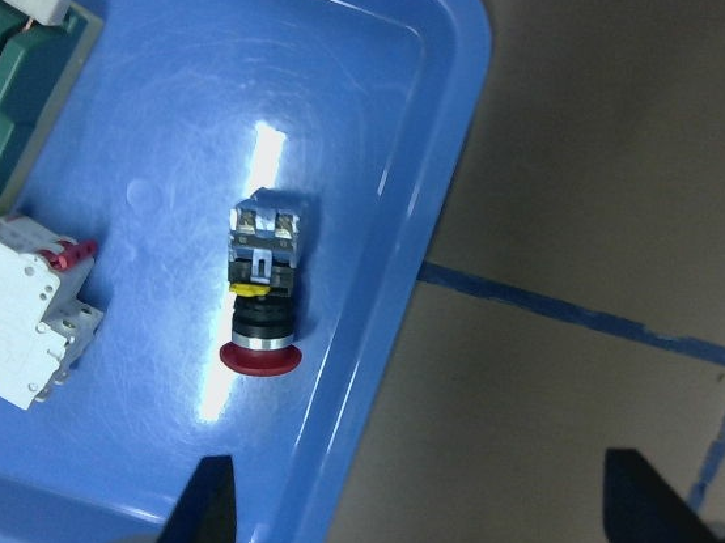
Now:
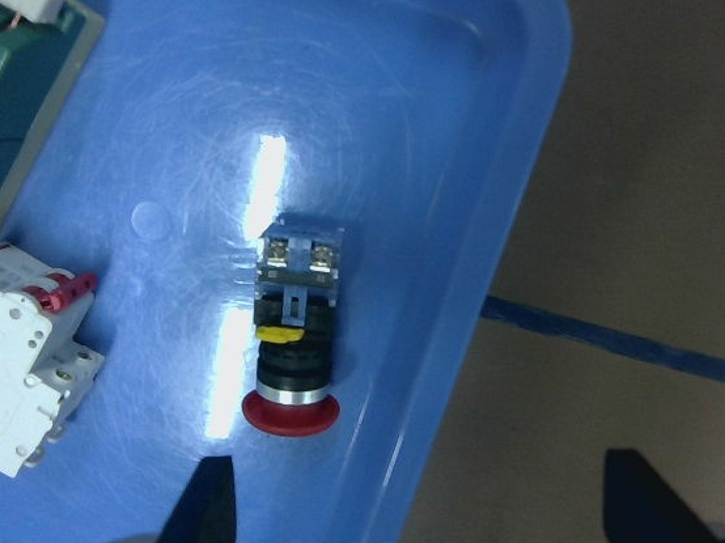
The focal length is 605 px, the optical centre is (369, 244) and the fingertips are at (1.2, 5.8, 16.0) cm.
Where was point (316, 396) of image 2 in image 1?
[281, 344]
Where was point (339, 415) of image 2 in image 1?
[302, 360]
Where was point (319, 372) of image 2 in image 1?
[284, 323]
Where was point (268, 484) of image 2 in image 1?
[243, 423]
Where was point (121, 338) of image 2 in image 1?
[117, 297]
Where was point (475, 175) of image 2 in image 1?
[415, 160]
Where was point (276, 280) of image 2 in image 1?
[246, 245]
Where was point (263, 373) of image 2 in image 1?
[237, 324]
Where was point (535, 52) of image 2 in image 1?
[461, 56]
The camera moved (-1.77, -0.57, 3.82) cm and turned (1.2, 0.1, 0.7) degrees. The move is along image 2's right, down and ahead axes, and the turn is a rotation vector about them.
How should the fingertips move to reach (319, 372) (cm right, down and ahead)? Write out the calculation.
Same point in image 1: (284, 323)
Lens distortion: small
Without the rotation = (284, 323) rotated by (-1.2, -0.1, -0.7) degrees = (284, 337)
Disparity in x = 284 - 319 = -35 px
Pixels from centre = 284 - 369 = -85 px
Depth = (focal length * move right - pixels from centre * move ahead) / disparity = (605 * (-1.77) - (-85) * 3.82) / (-35) = (-1070.85 - (-324.7)) / (-35) = -746.15 / (-35) = 21.3 cm
Right of the camera = (x - centre x) * depth / focal length = (319 - 369) * 21.3 / 605 = -1.8 cm
Down from the camera = (y - centre y) * depth / focal length = (372 - 244) * 21.3 / 605 = 4.5 cm
Offset = (right, down, depth) - fingertips = (-1.8, 4.5, 21.3) - (1.2, 5.8, 16.0) = (-3.0, -1.3, 5.3) cm
Would the fingertips close on that exact spot? no
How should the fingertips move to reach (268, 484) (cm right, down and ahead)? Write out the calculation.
Same point in image 1: (243, 423)
Lens distortion: small
Without the rotation = (243, 423) rotated by (-1.2, -0.1, -0.7) degrees = (243, 438)
Disparity in y = 438 - 484 = -46 px
Pixels from centre = 438 - 244 = 194 px
Depth = (focal length * move down - pixels from centre * move ahead) / disparity = (605 * (-0.57) - 194 * 3.82) / (-46) = (-344.85 - 741.08) / (-46) = -1085.93 / (-46) = 23.6 cm
Right of the camera = (x - centre x) * depth / focal length = (268 - 369) * 23.6 / 605 = -3.9 cm
Down from the camera = (y - centre y) * depth / focal length = (484 - 244) * 23.6 / 605 = 9.4 cm
Offset = (right, down, depth) - fingertips = (-3.9, 9.4, 23.6) - (1.2, 5.8, 16.0) = (-5.1, 3.6, 7.6) cm
Would the fingertips close on that exact spot? no
